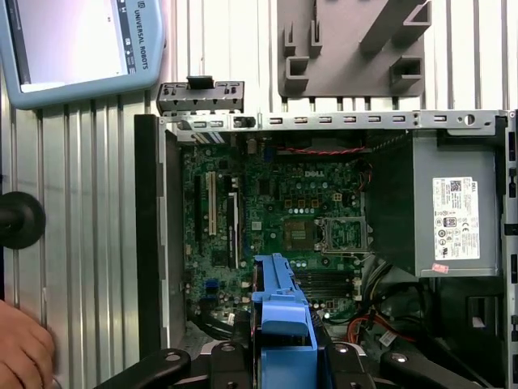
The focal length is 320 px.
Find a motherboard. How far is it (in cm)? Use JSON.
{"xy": [254, 202], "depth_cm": 44.3}
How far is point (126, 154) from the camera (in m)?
0.462
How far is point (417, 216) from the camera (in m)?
0.300
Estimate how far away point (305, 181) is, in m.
0.442
